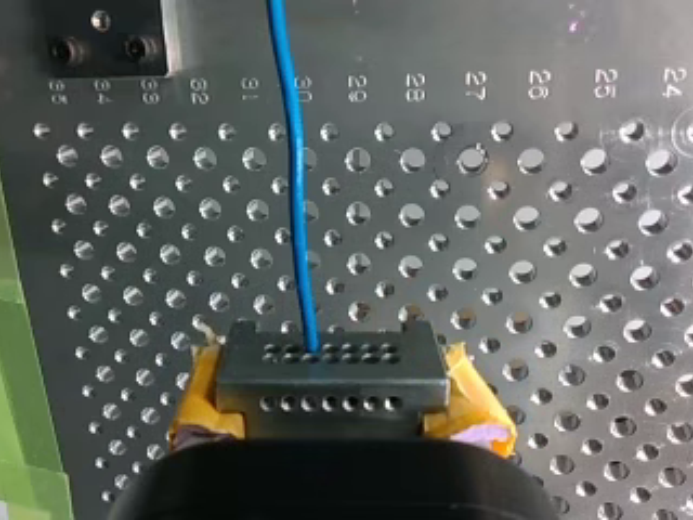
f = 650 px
**Would you say the point at <492, 148> is behind the point at <122, 232>, depth-wise, from the camera's view? Write 1 for yes and 0 for no.**
0

**How far does the point at <260, 178> lie from the point of view of this shot? (Unit: millimetres)**
around 249 mm

**depth from camera for the point at <267, 323>
(Unit: millimetres)**
around 269 mm

**The point at <260, 178> is how far from the point at <122, 232>? (Unit: millimetres)**
around 67 mm

**Checking: how far is the point at <503, 245> from my camera right now? (Unit: millimetres)**
around 238 mm

**Compute the depth of the point at <349, 37> in camera coordinates. (Unit: millimetres)**
around 226 mm

**Find the distance between the point at <542, 81> and the camera. (Unit: millimetres)**
around 217 mm

